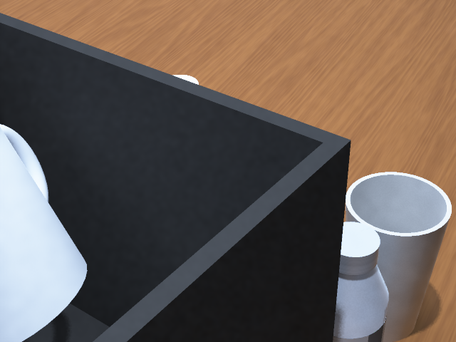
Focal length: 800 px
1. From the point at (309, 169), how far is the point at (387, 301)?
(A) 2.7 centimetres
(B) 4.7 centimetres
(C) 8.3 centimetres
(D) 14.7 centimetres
(D)
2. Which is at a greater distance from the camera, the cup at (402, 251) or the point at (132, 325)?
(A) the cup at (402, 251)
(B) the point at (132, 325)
(A)
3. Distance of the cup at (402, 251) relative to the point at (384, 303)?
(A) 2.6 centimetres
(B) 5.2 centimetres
(B)
